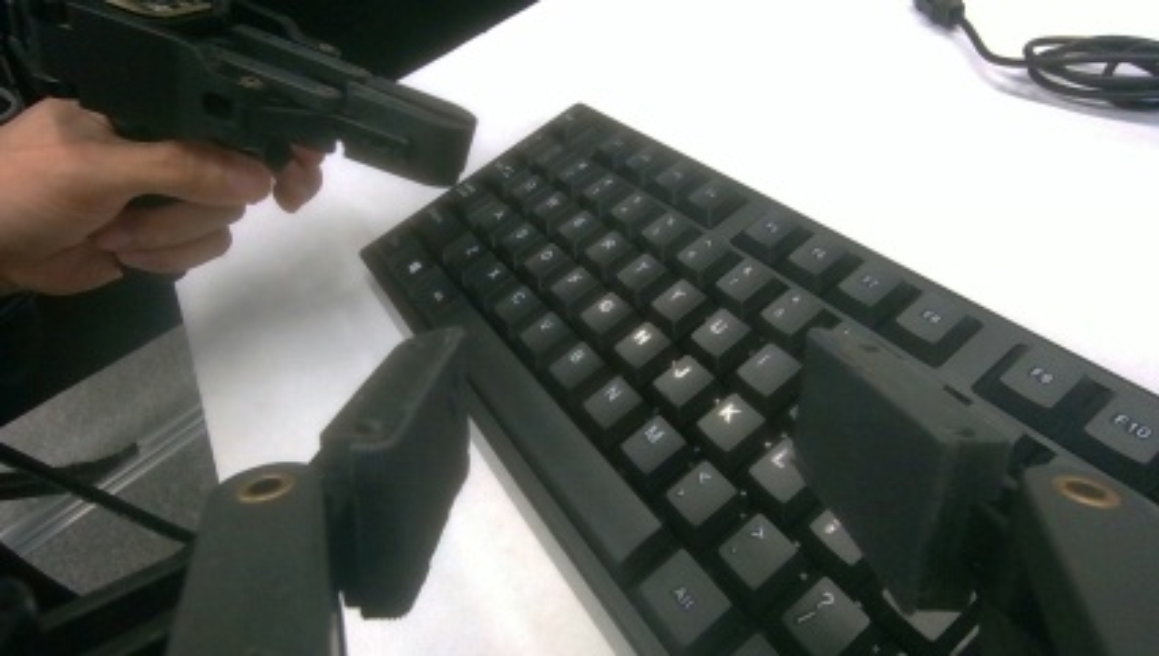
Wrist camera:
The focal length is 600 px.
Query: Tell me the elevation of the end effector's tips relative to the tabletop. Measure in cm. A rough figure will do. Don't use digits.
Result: Seven centimetres
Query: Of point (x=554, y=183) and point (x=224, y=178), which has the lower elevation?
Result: Point (x=554, y=183)
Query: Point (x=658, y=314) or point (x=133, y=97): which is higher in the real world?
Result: Point (x=133, y=97)
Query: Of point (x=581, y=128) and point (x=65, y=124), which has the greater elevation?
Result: Point (x=65, y=124)
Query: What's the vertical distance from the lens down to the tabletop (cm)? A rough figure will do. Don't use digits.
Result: Sixteen centimetres
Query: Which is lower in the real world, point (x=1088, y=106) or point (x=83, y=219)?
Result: Point (x=1088, y=106)
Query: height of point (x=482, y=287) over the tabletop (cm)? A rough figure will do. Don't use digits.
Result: Two centimetres
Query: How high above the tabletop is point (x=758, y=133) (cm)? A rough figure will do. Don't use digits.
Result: Zero centimetres
